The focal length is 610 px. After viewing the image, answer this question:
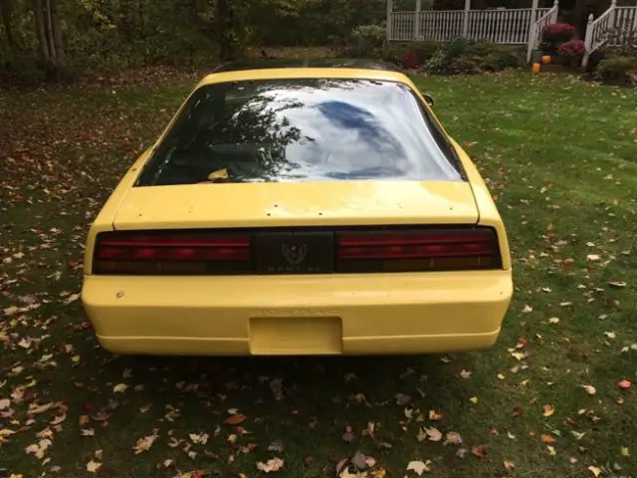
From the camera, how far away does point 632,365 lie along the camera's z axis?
3.46 meters

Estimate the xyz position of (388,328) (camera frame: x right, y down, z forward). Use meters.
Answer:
(0.31, 0.39, 2.65)

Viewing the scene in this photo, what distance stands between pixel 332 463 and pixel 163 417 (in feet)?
2.96

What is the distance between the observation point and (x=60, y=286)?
4.57 metres

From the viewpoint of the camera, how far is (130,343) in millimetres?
2750

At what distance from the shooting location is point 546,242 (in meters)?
5.32

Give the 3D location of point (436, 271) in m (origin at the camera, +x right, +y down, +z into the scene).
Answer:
(0.52, 0.14, 2.69)

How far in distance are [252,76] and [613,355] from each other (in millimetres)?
2777

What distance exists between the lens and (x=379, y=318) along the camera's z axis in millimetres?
2625

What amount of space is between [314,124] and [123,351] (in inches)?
61.9

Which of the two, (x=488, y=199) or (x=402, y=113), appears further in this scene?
(x=402, y=113)

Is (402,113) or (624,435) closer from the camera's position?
(624,435)

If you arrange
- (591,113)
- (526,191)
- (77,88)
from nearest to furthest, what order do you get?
(526,191), (591,113), (77,88)

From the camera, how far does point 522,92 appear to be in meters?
13.8

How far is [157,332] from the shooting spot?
2.70 m

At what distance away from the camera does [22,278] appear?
468 centimetres

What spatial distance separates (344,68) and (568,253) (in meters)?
2.55

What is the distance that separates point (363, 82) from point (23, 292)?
2.89 metres

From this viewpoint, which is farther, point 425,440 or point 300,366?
point 300,366

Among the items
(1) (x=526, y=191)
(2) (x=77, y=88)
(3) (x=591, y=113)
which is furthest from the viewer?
(2) (x=77, y=88)

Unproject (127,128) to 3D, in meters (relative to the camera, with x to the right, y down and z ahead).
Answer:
(-3.27, -1.89, 10.41)

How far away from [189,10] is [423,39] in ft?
28.6

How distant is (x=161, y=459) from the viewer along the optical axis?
2752 millimetres
